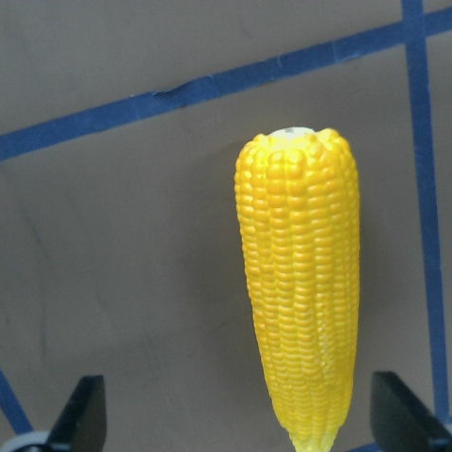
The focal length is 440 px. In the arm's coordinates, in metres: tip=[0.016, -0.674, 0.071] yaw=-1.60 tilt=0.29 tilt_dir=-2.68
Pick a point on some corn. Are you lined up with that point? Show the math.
Corn: pixel (297, 184)
Where the gripper would land: (205, 293)
Gap right in the image ≈ 0.029 m
Gap up in the image ≈ 0.069 m
Image right, in the arm's axes = (cos(yaw), sin(yaw)) = (cos(-1.60), sin(-1.60)) = (-0.029, -1.000)
Image up, in the arm's axes = (-sin(yaw), cos(yaw)) = (1.000, -0.029)
Move = gap right · image right + gap up · image up = 0.029 · (-0.029, -1.000) + 0.069 · (1.000, -0.029) = (0.068, -0.031) m
Goal = tip + move = (0.016, -0.674) + (0.068, -0.031) = (0.084, -0.705) m
Length of the move = √(0.068² + (-0.031)²) = 0.075 m
Lined up (within 0.02 m)? 0.075 ≥ 0.02, so no
